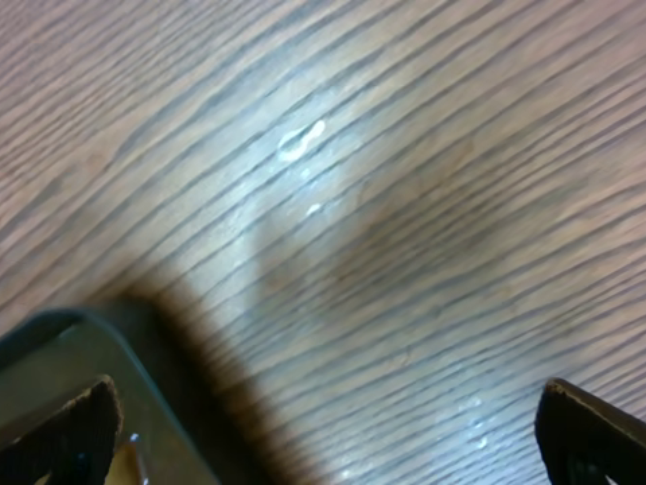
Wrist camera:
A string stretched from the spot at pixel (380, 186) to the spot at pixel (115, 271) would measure 12.7 centimeters.
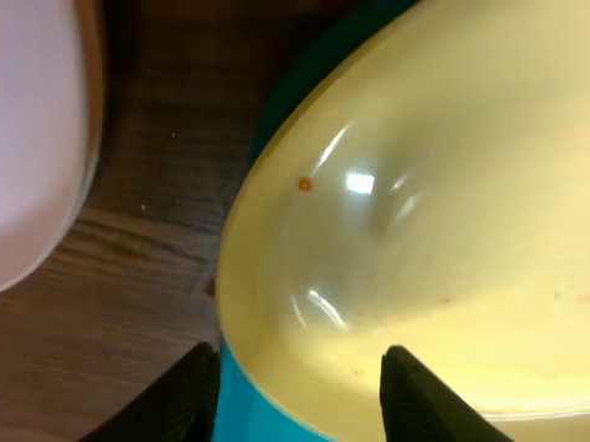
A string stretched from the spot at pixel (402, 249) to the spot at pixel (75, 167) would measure 10.2 centimeters.
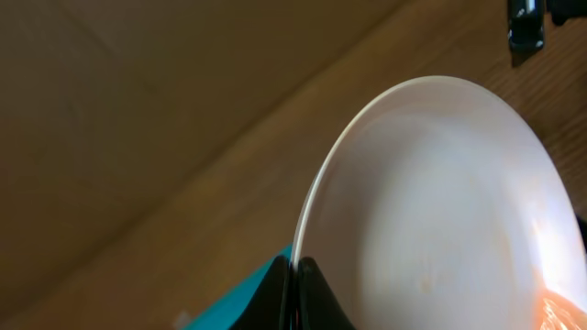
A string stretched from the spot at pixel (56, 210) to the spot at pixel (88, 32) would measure 29.4 centimeters.
